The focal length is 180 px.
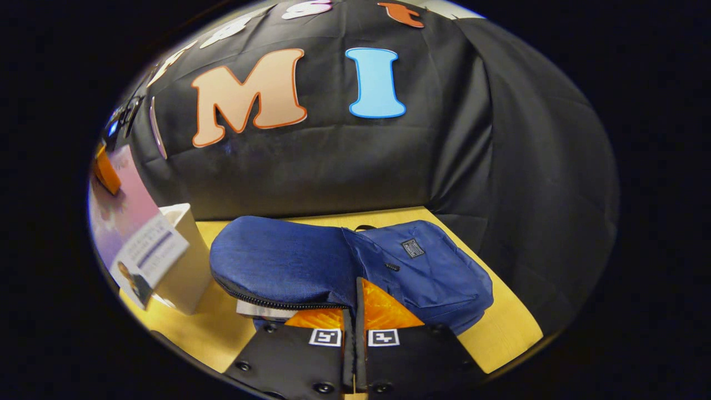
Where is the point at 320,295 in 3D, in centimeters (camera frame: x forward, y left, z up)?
(9.9, 2.3, -6.5)

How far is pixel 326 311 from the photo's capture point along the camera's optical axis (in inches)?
3.52

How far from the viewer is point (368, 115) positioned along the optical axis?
0.485 metres

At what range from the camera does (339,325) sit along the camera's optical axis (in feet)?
0.247

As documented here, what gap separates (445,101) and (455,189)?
15.69 inches

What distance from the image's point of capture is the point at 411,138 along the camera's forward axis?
21.10 inches

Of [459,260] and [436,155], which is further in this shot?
[436,155]

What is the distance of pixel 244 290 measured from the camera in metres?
0.089

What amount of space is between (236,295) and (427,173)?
650mm

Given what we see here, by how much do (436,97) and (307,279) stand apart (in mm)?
703

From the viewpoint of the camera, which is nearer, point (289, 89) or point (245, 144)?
point (289, 89)

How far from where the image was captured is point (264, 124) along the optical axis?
16.78 inches

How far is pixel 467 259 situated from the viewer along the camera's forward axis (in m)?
0.227

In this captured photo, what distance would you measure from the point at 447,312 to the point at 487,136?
799mm

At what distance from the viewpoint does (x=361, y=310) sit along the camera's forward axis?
0.299 feet

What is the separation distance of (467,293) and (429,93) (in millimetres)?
663

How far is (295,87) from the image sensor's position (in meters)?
0.395

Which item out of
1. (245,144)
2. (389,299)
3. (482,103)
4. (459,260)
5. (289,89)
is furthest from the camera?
(482,103)

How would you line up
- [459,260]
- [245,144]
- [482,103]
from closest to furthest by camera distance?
[459,260]
[245,144]
[482,103]

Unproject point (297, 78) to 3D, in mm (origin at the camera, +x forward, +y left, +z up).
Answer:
(381, 176, 431)

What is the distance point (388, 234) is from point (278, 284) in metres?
0.249

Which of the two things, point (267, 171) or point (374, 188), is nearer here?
point (267, 171)

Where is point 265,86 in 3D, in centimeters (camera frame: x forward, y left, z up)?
(35.7, 26.3, 39.0)
